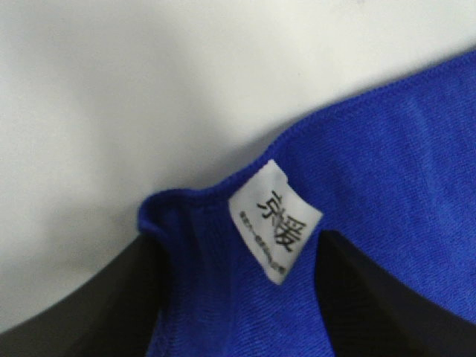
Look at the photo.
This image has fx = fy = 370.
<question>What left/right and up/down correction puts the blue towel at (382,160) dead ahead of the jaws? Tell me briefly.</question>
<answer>5.6 cm right and 2.3 cm up in the tool frame.</answer>
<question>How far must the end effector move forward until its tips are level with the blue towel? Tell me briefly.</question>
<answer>Looks like 3.0 cm.</answer>
